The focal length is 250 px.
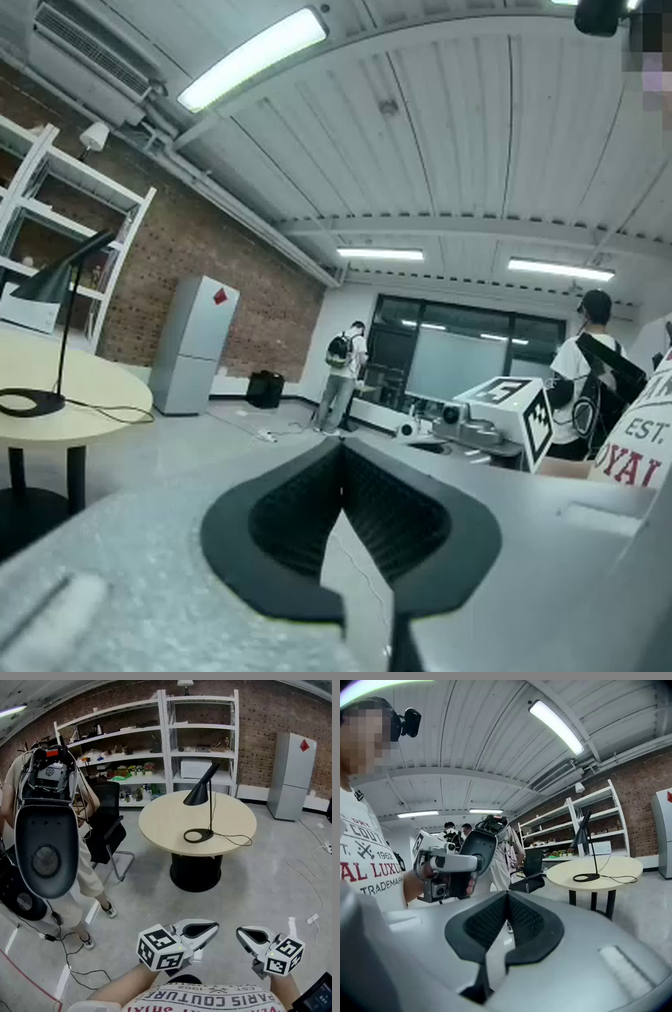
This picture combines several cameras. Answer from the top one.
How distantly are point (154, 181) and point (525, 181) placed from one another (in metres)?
3.450

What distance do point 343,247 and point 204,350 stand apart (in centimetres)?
205.5

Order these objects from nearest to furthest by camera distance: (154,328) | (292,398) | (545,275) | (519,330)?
(154,328)
(545,275)
(519,330)
(292,398)

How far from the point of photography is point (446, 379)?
3885 mm

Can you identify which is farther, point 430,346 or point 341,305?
point 341,305

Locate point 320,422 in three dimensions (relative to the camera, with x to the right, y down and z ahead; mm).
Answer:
(-210, 1174, 3285)

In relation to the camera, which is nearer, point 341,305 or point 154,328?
point 154,328

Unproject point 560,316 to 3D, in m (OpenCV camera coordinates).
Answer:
(3.607, -0.247, 3.155)

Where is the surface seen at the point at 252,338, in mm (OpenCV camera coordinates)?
(-1255, 44, 3572)

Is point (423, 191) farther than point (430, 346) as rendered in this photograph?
No

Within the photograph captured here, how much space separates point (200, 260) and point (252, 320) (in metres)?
1.175

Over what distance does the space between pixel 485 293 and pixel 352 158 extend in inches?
115.15

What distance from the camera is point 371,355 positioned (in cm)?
451.0

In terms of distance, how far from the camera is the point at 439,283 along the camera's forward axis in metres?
3.877

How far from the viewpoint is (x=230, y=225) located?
112.50 inches

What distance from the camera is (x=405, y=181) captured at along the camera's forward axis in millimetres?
1958

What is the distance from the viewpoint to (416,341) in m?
4.213

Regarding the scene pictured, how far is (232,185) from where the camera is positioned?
8.815ft

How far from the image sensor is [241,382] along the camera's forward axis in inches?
140.45

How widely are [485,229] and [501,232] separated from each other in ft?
0.529

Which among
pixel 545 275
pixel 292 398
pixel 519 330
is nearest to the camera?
pixel 545 275

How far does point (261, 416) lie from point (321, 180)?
2.943m

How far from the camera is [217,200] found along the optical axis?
2371mm
